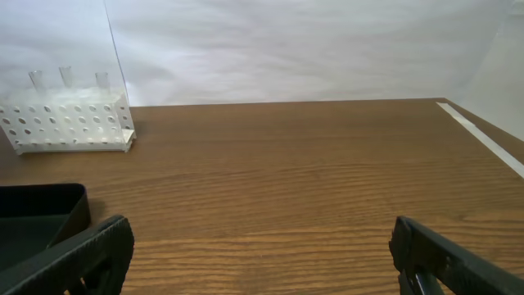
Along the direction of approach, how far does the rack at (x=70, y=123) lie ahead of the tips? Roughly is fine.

I'd say 28 cm.

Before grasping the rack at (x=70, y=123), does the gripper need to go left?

yes

